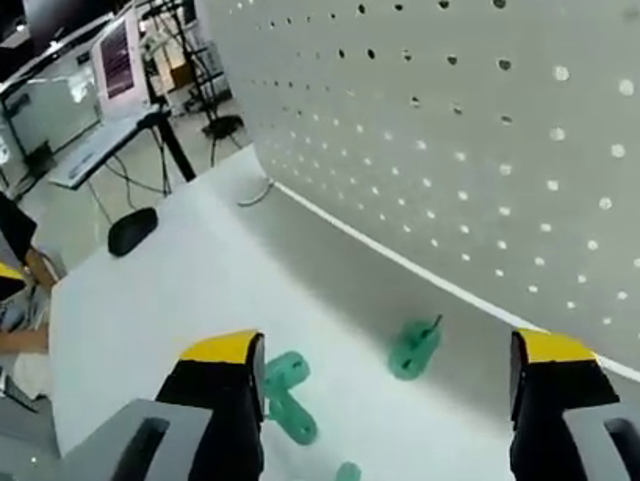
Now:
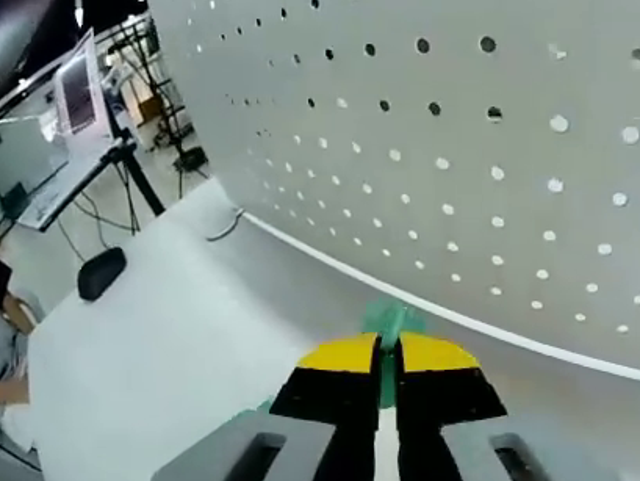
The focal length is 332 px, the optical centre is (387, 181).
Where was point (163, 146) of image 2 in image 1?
[193, 112]
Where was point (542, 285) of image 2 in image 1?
[538, 272]
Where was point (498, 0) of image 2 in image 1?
[515, 28]
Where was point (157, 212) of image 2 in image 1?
[188, 176]
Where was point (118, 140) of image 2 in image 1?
[154, 106]
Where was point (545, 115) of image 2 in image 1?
[547, 126]
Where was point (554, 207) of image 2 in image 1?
[552, 204]
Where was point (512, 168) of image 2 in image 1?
[518, 167]
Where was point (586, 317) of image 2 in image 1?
[575, 305]
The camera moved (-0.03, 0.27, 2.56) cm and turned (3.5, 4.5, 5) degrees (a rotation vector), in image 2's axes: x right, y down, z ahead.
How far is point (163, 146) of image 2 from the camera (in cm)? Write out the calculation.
Match in image 1: (193, 112)
Lens distortion: too large to triangulate
Depth: about 364.2 cm
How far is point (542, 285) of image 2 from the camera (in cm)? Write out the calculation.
Match in image 1: (538, 272)
Lens distortion: too large to triangulate
Depth: about 14.6 cm
